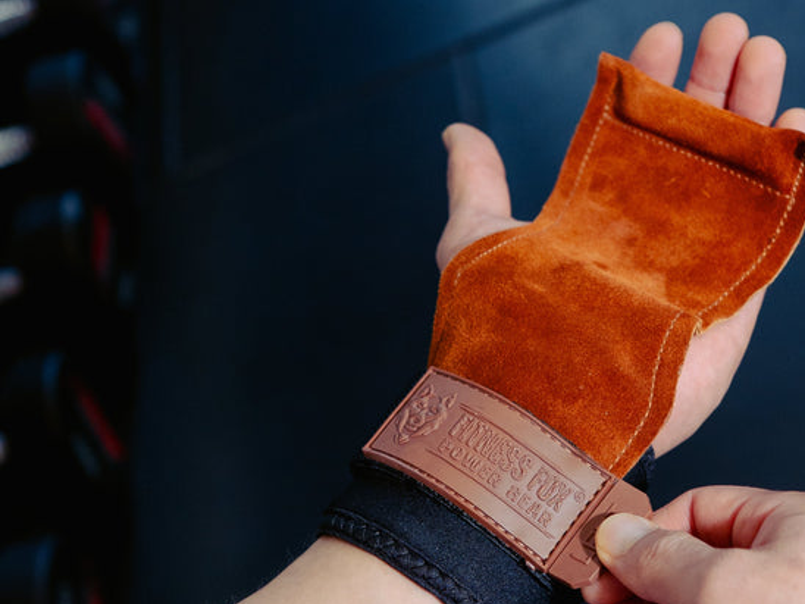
the leather grip seen at x=626, y=262 observed depth: 45.0 cm
